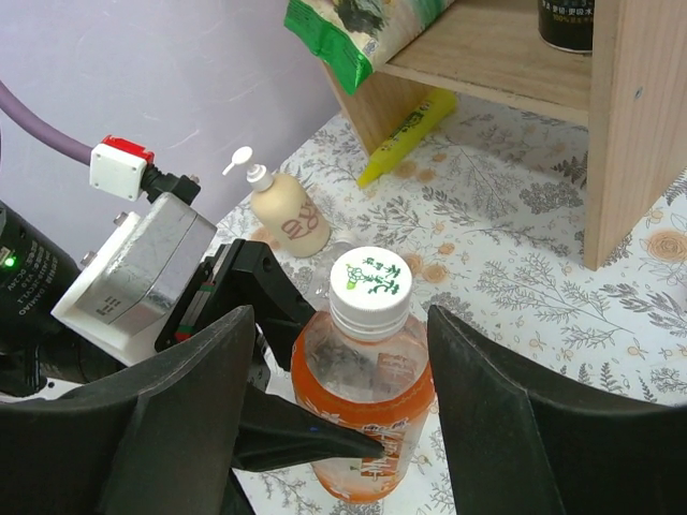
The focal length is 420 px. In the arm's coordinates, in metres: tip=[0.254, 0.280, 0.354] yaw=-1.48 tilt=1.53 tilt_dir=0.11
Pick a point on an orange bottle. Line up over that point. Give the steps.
Orange bottle: at (361, 374)
Spot straight below the gripper: (341, 318)
Gap right in the image ≈ -0.007 m, ignoring height (the point only appears right of the landing spot because of the viewpoint)
Gap up in the image ≈ -0.006 m
Image right, in the arm's axes = (cos(yaw), sin(yaw)) = (cos(-1.48), sin(-1.48)) = (0.091, -0.996)
Image up, in the arm's axes = (-sin(yaw), cos(yaw)) = (0.996, 0.091)
Move = gap right × image right + gap up × image up = -0.007 × (0.091, -0.996) + (-0.006) × (0.996, 0.091) = (-0.007, 0.006) m
New position = tip + move = (0.254, 0.280) + (-0.007, 0.006) = (0.247, 0.286) m
Length of the move = √((-0.007)² + 0.006²) = 0.009 m
Lined up already (within 0.02 m)? 0.009 < 0.02, so yes
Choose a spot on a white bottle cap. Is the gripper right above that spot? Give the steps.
White bottle cap: at (370, 279)
Spot straight below the gripper: (341, 318)
Gap right in the image ≈ 0.014 m
Gap up in the image ≈ 0.010 m
Image right, in the arm's axes = (cos(yaw), sin(yaw)) = (cos(-1.48), sin(-1.48)) = (0.091, -0.996)
Image up, in the arm's axes = (-sin(yaw), cos(yaw)) = (0.996, 0.091)
Move = gap right × image right + gap up × image up = 0.014 × (0.091, -0.996) + 0.010 × (0.996, 0.091) = (0.011, -0.013) m
New position = tip + move = (0.254, 0.280) + (0.011, -0.013) = (0.265, 0.267) m
Length of the move = √(0.011² + (-0.013)²) = 0.017 m
Lined up (within 0.02 m)? 0.017 < 0.02, so yes
